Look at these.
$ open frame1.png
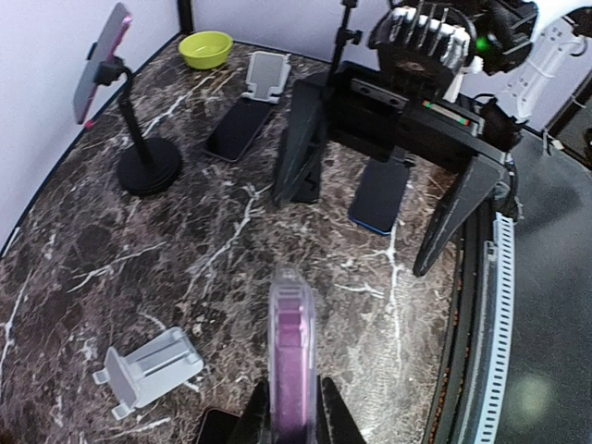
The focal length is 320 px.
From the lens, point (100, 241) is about 42 centimetres away.
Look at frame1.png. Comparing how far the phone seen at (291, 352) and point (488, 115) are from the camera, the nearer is the phone seen at (291, 352).
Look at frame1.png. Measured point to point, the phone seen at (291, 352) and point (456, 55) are 12 centimetres apart.
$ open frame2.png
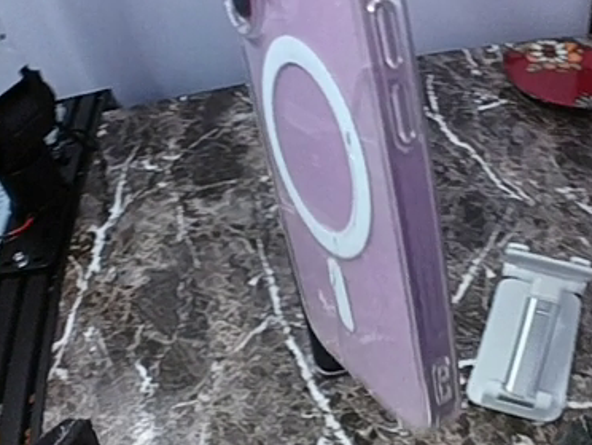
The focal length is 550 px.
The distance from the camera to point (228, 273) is 45 centimetres.
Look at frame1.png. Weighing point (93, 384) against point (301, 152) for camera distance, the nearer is point (301, 152).
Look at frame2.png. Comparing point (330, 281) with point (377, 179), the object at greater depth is point (330, 281).
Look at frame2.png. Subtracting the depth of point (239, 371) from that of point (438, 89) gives 22 centimetres.
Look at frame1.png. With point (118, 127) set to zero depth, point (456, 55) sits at -43 centimetres.
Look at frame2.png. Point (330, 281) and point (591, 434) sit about 9 centimetres from each other.
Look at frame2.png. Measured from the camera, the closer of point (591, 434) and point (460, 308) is point (591, 434).
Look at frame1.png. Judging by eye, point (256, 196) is 48 centimetres from the camera.
